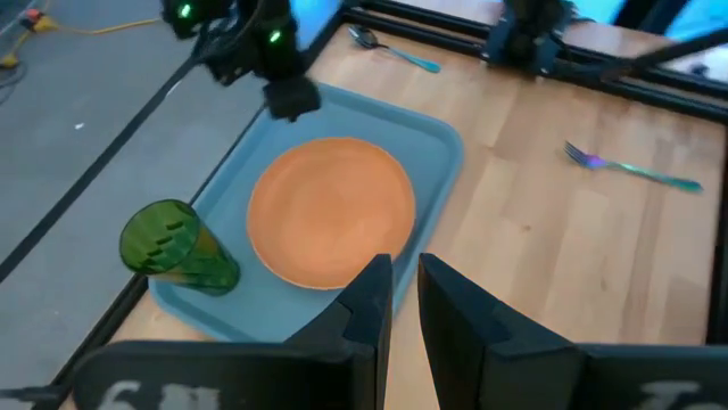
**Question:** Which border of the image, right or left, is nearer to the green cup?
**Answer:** left

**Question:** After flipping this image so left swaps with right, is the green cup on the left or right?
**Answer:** right

